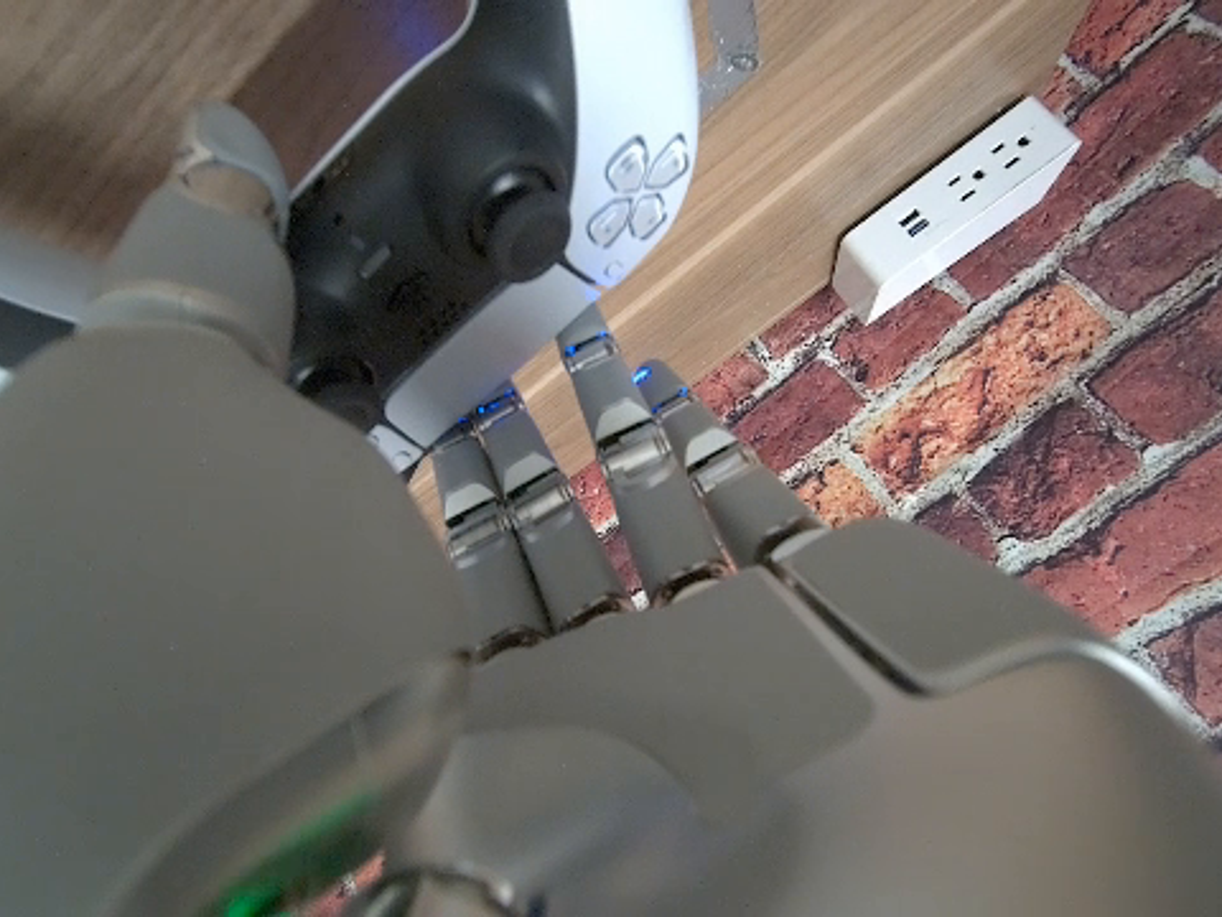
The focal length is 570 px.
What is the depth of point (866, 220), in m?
0.384
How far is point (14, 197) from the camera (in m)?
0.140
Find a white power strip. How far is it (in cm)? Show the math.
Position in the image: (983, 187)
Opposite edges: (924, 173), (977, 242)
Apparent size = √((977 - 924)² + (242 - 173)²) = 87 px
Physical size ≈ 5.8 cm
Depth = focal length · physical size / apparent size = 570 · 5.8 / 87 = 38.0 cm
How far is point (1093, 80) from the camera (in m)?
0.402
